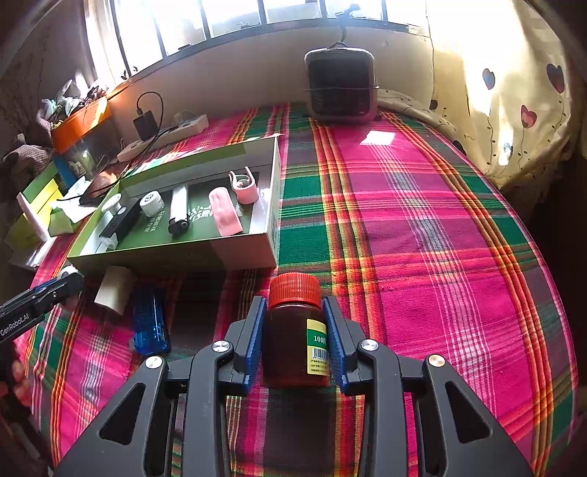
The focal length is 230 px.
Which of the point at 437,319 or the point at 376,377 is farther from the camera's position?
the point at 437,319

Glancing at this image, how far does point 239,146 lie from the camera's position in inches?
9.18

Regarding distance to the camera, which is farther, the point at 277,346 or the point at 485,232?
the point at 485,232

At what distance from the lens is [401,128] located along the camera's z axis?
309 mm

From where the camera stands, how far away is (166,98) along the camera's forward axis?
0.45 m

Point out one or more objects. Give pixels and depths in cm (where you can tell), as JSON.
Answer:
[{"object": "small heater", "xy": [341, 86], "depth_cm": 27.9}, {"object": "plaid cloth", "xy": [422, 239], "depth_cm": 15.7}, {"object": "red cap", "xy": [295, 290], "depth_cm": 10.9}, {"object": "curtain", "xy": [514, 92]}, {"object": "green box", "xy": [239, 253], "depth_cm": 14.7}]

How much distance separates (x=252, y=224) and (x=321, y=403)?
146 millimetres

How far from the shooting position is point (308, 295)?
0.356 feet

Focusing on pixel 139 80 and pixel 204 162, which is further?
pixel 139 80

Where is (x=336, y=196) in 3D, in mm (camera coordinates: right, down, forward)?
(41, -46, 204)

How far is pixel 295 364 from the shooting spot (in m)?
0.09

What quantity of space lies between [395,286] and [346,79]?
311 millimetres

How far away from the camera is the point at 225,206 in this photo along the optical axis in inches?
6.90

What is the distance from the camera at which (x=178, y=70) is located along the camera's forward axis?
0.40 m

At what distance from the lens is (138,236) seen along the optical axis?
20.8 centimetres

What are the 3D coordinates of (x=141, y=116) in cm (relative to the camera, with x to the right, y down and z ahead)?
(-35.7, -30.7, 37.9)

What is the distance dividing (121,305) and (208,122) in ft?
1.53

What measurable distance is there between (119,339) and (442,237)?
0.909 feet
